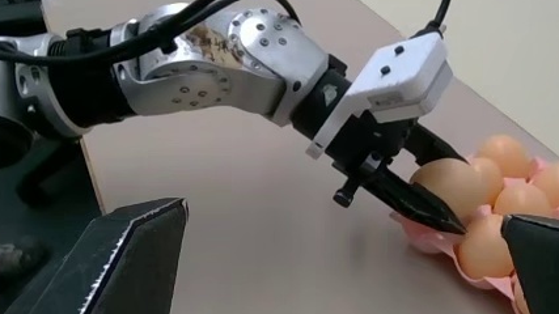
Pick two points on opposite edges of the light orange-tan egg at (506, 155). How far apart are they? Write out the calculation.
Physical size ~ 4.1 cm
Endpoints: (486, 140), (529, 172)
Size in the image = sqrt((529 - 486)**2 + (172 - 140)**2) = 54 px
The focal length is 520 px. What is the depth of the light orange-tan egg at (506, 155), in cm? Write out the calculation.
Distance from the camera = focal length * physical size / size in the image = 520 * 4.1 / 54 = 39.5 cm
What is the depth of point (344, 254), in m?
0.377
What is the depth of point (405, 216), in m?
0.347
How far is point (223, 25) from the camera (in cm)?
31.7
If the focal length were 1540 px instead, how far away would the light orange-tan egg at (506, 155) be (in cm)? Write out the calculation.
Distance from the camera = focal length * physical size / size in the image = 1540 * 4.1 / 54 = 116.9 cm
